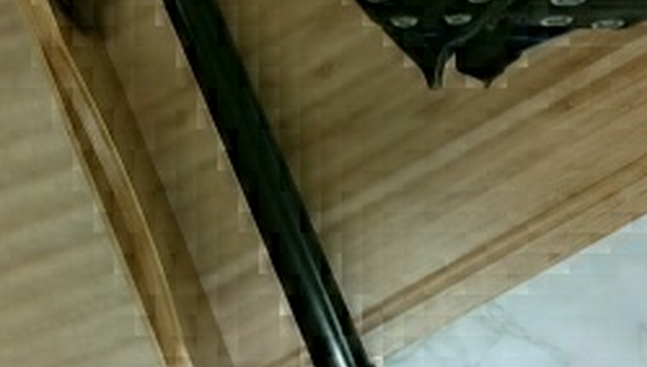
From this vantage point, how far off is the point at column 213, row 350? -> About 350 mm from the camera.
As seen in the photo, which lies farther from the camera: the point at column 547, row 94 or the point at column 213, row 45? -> Probably the point at column 547, row 94.
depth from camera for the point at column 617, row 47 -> Roughly 398 mm.
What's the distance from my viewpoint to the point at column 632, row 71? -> Looks like 396 mm.
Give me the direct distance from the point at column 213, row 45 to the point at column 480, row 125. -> They're about 138 mm apart.
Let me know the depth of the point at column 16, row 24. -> The camera is 406 mm from the point at column 16, row 24.
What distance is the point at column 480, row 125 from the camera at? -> 395 mm.
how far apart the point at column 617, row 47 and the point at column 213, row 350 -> Roughly 242 mm in a straight line.
